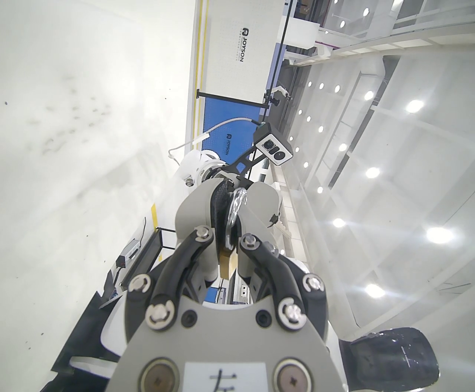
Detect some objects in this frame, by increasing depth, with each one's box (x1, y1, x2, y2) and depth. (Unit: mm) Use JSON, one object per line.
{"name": "white banner", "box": [202, 0, 283, 103], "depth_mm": 2177}
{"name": "blue banner", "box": [202, 98, 260, 163], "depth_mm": 2874}
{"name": "ceiling light", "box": [406, 100, 424, 113], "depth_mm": 3145}
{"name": "ceiling light", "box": [365, 284, 385, 298], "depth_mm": 3464}
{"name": "ceiling light", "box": [366, 167, 380, 179], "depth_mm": 3903}
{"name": "ceiling light", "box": [333, 218, 345, 228], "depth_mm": 4583}

